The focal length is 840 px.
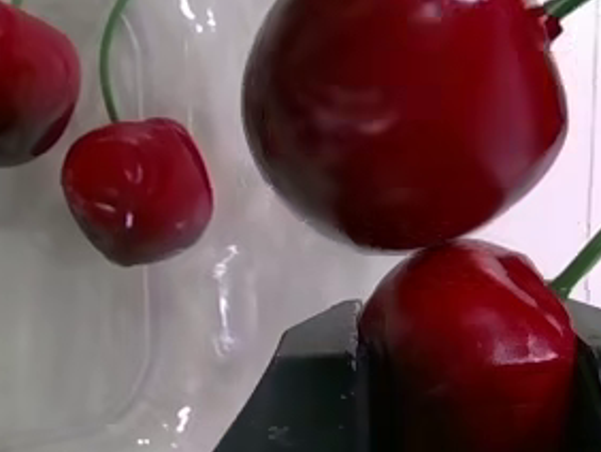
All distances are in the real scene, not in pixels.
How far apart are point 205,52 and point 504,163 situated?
13.8 centimetres

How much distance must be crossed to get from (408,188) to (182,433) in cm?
13.7

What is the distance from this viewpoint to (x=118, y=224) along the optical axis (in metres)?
0.167

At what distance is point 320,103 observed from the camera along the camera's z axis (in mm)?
78

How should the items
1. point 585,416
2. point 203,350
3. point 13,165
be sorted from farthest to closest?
point 203,350 → point 13,165 → point 585,416

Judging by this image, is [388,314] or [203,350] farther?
[203,350]

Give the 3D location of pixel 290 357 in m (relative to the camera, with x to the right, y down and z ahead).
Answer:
(-0.001, 0.012, 0.079)

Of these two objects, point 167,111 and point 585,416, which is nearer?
point 585,416

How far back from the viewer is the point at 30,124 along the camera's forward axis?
0.156 metres

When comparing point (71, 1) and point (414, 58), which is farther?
point (71, 1)

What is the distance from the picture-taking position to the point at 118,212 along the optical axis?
0.166 m

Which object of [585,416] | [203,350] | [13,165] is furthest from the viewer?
[203,350]

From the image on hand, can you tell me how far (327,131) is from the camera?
3.09 inches

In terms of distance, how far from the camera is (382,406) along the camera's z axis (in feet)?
0.266

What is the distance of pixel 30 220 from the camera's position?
0.588ft

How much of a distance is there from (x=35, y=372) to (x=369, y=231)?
0.381ft

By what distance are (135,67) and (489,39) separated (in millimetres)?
131

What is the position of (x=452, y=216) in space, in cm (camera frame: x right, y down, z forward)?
(1.5, -0.1, 8.3)

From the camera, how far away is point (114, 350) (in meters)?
0.190

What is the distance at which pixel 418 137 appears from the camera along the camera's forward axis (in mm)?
76

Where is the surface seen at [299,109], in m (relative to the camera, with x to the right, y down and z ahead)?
(0.000, -0.011, 0.080)

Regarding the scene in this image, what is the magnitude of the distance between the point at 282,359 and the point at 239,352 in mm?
130
